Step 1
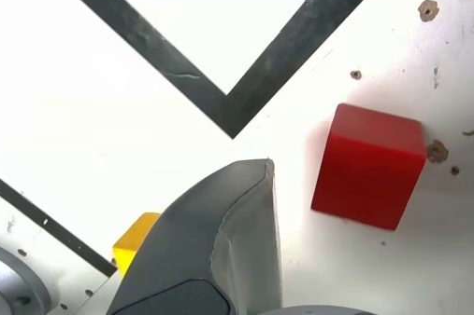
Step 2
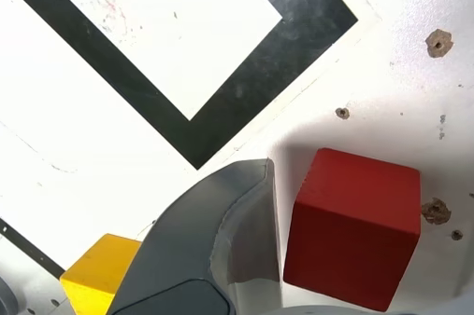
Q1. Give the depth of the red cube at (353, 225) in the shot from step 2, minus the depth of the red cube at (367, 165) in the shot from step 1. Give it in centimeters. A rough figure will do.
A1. -4 cm.

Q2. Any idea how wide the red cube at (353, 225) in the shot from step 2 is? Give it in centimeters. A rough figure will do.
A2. 4 cm.

